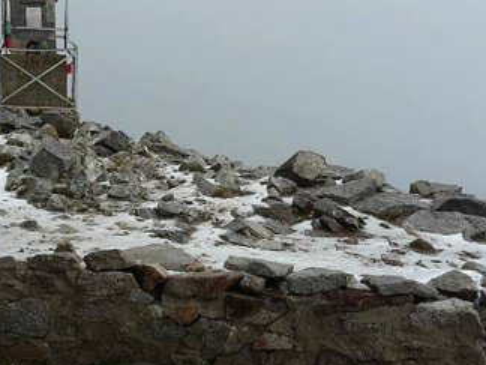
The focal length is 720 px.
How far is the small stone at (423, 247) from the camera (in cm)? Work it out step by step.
Endpoints: (409, 241), (437, 253)
Actual size ≈ 37.6 cm
Apparent size = √((437 - 409)² + (253 - 241)²) = 30 px
Depth = focal length × actual size / apparent size = 720 × 37.6 / 30 = 902.4 cm
